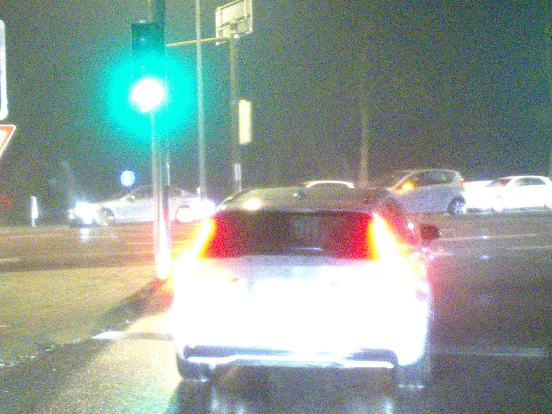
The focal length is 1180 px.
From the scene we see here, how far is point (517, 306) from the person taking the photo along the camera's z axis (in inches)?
540

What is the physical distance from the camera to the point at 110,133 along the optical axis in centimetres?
6003

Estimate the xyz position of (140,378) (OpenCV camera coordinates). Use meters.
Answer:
(-1.03, 1.30, 8.96)

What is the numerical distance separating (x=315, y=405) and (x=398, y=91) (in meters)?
45.6

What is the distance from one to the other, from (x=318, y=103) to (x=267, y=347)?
45479mm

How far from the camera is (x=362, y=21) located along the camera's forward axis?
53072 millimetres

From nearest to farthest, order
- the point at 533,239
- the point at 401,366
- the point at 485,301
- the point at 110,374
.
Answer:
the point at 401,366 < the point at 110,374 < the point at 485,301 < the point at 533,239

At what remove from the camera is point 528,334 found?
1148cm

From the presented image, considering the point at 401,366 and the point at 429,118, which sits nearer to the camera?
the point at 401,366

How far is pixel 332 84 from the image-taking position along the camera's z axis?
52137 millimetres

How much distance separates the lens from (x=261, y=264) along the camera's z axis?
25.5 ft

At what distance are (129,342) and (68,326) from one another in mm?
725

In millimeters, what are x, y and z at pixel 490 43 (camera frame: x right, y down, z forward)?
(11856, -9010, 65625)

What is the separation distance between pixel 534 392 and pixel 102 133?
52995 mm

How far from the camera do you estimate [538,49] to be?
57680 millimetres

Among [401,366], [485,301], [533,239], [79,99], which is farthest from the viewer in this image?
[79,99]

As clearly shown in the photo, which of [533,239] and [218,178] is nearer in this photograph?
[533,239]

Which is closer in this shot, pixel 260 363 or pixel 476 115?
pixel 260 363

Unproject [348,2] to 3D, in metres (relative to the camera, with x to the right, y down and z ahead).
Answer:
(3.25, -9.03, 52.68)

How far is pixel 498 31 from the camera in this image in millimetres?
65671

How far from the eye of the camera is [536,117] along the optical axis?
57.8 m

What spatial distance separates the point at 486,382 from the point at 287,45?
5614 centimetres

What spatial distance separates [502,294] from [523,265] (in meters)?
3.92
